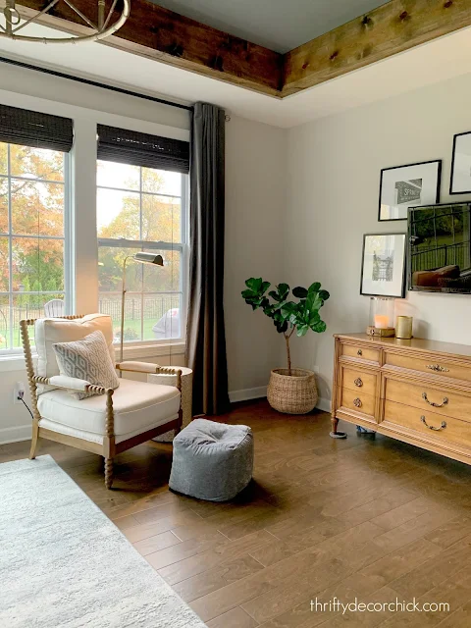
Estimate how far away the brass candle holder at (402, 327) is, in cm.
354.7
